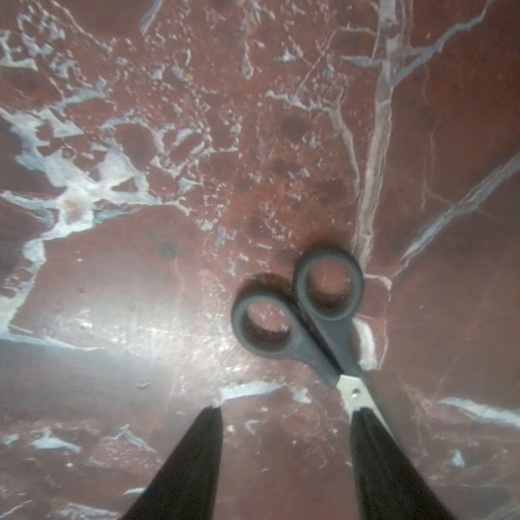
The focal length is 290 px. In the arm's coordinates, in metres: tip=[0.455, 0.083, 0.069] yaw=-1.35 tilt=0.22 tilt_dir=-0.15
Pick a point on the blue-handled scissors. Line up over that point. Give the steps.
Blue-handled scissors: pixel (316, 342)
Spot straight below the gripper: (277, 335)
Error right in the picture ≈ 0.018 m
Error up in the picture ≈ 0.000 m
Picture right, in the arm's axes = (cos(yaw), sin(yaw)) = (cos(-1.35), sin(-1.35)) = (0.219, -0.976)
Picture up, in the arm's axes = (-sin(yaw), cos(yaw)) = (0.976, 0.219)
Move = error right × picture right + error up × picture up = 0.018 × (0.219, -0.976) + 0.000 × (0.976, 0.219) = (0.004, -0.018) m
New position = tip + move = (0.455, 0.083) + (0.004, -0.018) = (0.459, 0.065) m
Distance to move = √(0.004² + (-0.018)²) = 0.018 m
Already lined up (within 0.02 m)? 0.018 < 0.02, so yes
